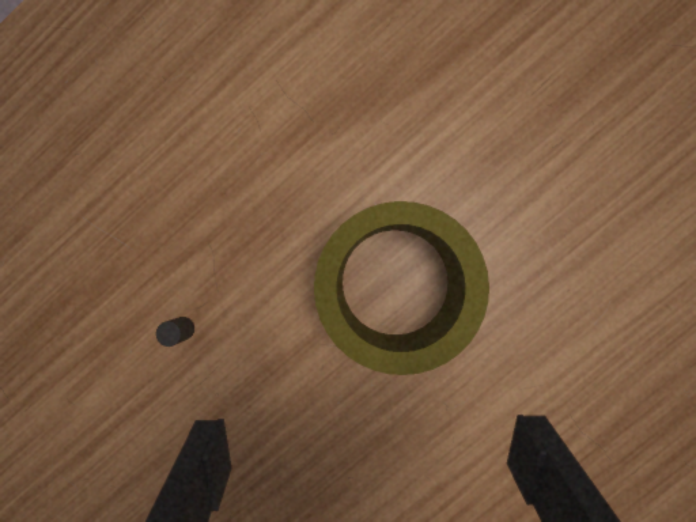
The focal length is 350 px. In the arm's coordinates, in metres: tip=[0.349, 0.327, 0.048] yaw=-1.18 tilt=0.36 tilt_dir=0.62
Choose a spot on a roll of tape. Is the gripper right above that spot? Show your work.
Roll of tape: at (451, 314)
Spot straight below the gripper: (370, 364)
Gap right in the image ≈ 0.050 m
Gap up in the image ≈ 0.028 m
Image right, in the arm's axes = (cos(yaw), sin(yaw)) = (cos(-1.18), sin(-1.18)) = (0.381, -0.925)
Image up, in the arm's axes = (-sin(yaw), cos(yaw)) = (0.925, 0.381)
Move = gap right × image right + gap up × image up = 0.050 × (0.381, -0.925) + 0.028 × (0.925, 0.381) = (0.045, -0.036) m
New position = tip + move = (0.349, 0.327) + (0.045, -0.036) = (0.394, 0.291) m
Distance to move = √(0.045² + (-0.036)²) = 0.058 m
Lined up (within 0.02 m)? 0.058 ≥ 0.02, so no
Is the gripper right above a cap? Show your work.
Cap: at (174, 331)
Spot straight below the gripper: (370, 364)
Gap right in the image ≈ -0.137 m
Gap up in the image ≈ 0.013 m
Image right, in the arm's axes = (cos(yaw), sin(yaw)) = (cos(-1.18), sin(-1.18)) = (0.381, -0.925)
Image up, in the arm's axes = (-sin(yaw), cos(yaw)) = (0.925, 0.381)
Move = gap right × image right + gap up × image up = -0.137 × (0.381, -0.925) + 0.013 × (0.925, 0.381) = (-0.040, 0.132) m
New position = tip + move = (0.349, 0.327) + (-0.040, 0.132) = (0.309, 0.459) m
Distance to move = √((-0.040)² + 0.132²) = 0.138 m
Lined up (within 0.02 m)? 0.138 ≥ 0.02, so no
